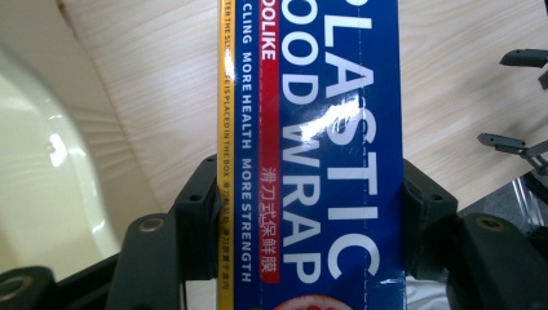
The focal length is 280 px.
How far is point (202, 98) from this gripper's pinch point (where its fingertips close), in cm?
21.6

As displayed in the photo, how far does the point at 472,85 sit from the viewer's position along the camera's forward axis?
1.222ft

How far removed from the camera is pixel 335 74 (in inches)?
3.29

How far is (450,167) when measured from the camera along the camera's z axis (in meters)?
0.38

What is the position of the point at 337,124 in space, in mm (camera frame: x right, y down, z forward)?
(19, -9, 82)

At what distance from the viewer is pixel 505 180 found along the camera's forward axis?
1.329 ft

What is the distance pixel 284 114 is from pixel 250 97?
11 millimetres

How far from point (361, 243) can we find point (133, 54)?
287mm

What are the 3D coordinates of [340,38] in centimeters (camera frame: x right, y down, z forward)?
(2.1, -3.5, 8.4)

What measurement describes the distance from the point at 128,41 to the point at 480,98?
1.440 ft

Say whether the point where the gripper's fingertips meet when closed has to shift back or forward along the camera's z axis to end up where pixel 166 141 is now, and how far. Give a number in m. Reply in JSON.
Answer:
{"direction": "forward", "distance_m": 0.183}

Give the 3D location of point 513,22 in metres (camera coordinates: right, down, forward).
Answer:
(0.323, -0.177, 0.373)

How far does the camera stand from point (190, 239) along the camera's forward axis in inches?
2.83

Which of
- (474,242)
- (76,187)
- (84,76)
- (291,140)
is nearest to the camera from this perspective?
(474,242)

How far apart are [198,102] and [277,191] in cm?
24.2

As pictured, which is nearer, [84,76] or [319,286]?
[319,286]

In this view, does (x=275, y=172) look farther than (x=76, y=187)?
No

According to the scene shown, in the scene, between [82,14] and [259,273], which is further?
[82,14]

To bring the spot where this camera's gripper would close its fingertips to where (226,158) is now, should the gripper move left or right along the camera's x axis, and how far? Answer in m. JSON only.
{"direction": "left", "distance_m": 0.024}

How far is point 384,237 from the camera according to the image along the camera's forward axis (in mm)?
80

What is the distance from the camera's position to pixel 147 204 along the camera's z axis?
10.92 inches

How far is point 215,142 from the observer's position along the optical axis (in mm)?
307

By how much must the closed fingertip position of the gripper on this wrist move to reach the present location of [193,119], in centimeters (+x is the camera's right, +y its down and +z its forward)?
(-9.6, -4.4, 18.7)

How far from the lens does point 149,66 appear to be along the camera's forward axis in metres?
0.28

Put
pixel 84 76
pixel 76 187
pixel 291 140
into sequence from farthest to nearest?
pixel 76 187, pixel 84 76, pixel 291 140

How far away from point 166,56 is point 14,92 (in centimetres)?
14.4

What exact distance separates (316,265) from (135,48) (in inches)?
11.22
